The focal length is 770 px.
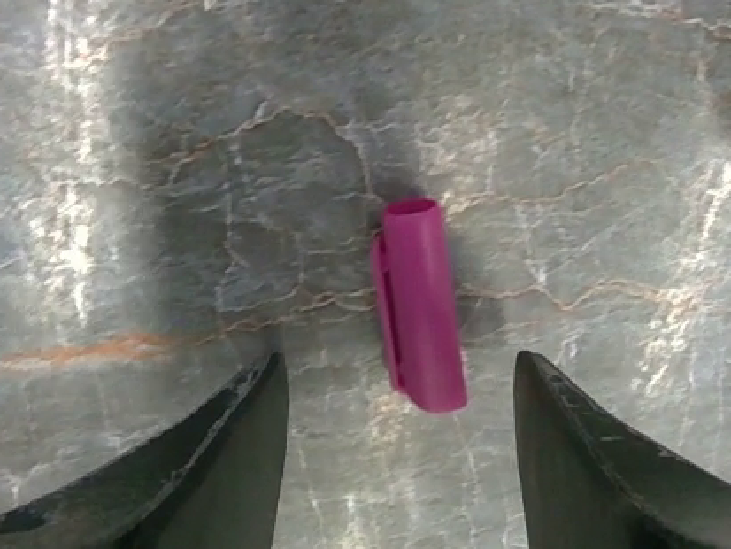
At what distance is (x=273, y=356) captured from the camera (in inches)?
5.76

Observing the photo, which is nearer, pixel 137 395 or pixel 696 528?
pixel 696 528

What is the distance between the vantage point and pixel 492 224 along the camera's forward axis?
0.149 metres

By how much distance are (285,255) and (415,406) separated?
0.142 feet

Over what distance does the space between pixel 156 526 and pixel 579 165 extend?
105 millimetres

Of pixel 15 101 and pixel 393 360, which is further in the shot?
pixel 393 360

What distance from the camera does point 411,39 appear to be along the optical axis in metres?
0.134

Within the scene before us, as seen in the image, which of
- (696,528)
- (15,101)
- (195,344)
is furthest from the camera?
(195,344)

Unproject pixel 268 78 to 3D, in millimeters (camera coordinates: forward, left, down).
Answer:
(133, 16, -34)

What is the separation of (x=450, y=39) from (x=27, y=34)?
0.070 metres

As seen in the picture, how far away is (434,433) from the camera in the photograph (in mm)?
164

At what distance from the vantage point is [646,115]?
0.478 ft

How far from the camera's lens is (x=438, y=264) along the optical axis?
141 mm

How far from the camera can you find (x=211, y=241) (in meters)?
0.142

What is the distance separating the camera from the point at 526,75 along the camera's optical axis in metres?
0.139

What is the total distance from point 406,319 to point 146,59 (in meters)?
0.064

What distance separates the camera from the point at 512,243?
151 millimetres

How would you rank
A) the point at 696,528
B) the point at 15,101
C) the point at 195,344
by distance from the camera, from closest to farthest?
1. the point at 696,528
2. the point at 15,101
3. the point at 195,344

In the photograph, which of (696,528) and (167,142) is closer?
(696,528)

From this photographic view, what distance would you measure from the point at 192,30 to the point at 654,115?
0.285 feet

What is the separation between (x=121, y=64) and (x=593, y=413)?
0.307 feet

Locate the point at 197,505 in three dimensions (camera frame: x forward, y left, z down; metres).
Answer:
(0.088, 0.019, 0.026)

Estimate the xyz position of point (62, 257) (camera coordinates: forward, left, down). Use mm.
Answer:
(139, 53, -3)
